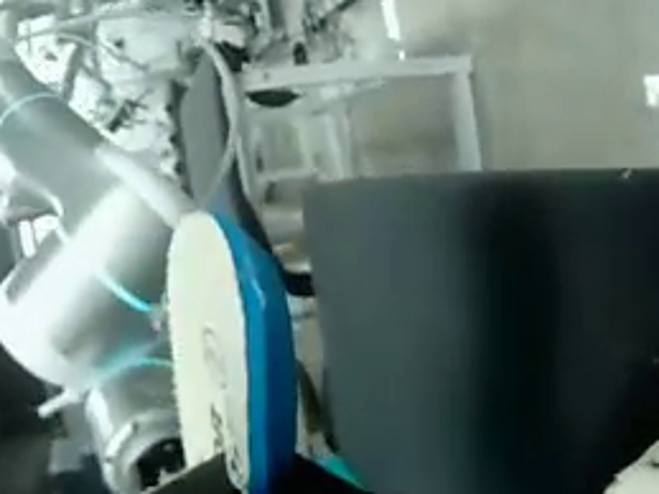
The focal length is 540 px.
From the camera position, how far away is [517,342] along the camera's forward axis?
308 mm

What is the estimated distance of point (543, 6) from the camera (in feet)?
3.63

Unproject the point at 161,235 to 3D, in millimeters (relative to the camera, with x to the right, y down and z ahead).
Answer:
(-114, -8, 355)

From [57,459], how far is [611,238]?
199.5cm

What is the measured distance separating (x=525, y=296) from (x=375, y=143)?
1.82 meters

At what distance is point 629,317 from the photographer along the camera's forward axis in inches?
8.62

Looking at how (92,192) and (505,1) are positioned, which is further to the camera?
(505,1)

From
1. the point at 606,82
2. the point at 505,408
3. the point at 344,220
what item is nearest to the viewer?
the point at 505,408

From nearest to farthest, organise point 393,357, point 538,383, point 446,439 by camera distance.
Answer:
point 538,383 → point 446,439 → point 393,357

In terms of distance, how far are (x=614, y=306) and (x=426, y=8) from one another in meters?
1.56

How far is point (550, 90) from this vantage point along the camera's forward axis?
46.15 inches

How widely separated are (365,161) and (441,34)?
2.429 ft

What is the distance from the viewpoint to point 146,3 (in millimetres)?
3475

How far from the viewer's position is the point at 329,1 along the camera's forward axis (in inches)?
81.35

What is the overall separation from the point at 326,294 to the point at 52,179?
0.38 metres

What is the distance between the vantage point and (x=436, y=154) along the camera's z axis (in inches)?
65.58

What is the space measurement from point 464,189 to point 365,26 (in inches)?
72.25

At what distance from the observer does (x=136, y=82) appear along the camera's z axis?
387.5 centimetres

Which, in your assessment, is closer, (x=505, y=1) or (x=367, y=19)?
(x=505, y=1)

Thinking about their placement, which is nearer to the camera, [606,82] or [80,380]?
[80,380]

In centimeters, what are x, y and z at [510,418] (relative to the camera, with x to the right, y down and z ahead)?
(12.0, 10.9, 32.3)

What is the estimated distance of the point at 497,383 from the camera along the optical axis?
1.097 ft

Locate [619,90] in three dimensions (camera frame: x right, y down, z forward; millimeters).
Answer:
(611, -323, 970)
